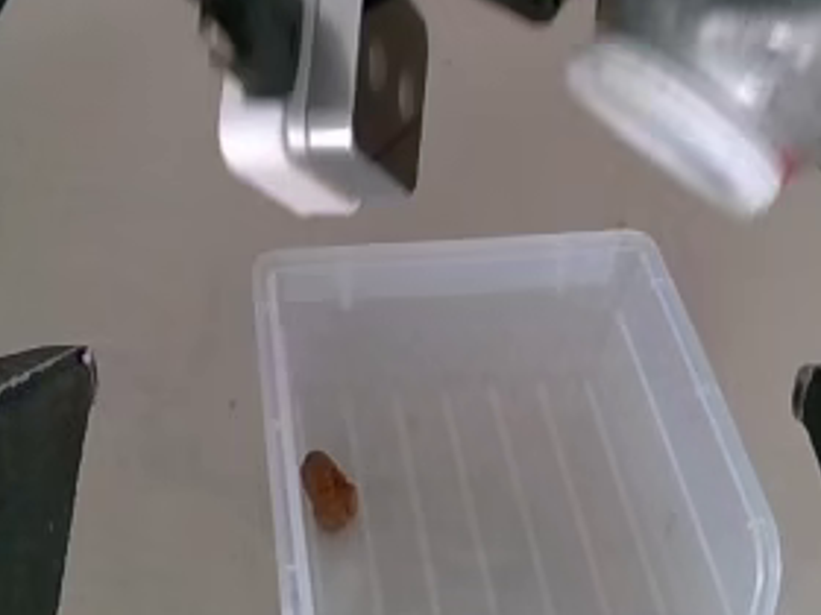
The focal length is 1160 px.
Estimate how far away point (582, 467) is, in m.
0.291
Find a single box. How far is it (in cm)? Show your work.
Position in the image: (514, 470)
Endpoints: (272, 490), (742, 451)
Apparent span = √((742 - 272)² + (490 - 451)²) = 472 px
True span ≈ 10.7 cm
Distance from the camera = focal length × true span / apparent span = 1160 × 10.7 / 472 = 26.3 cm
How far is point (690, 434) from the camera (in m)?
0.281
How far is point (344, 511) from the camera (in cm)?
27.3
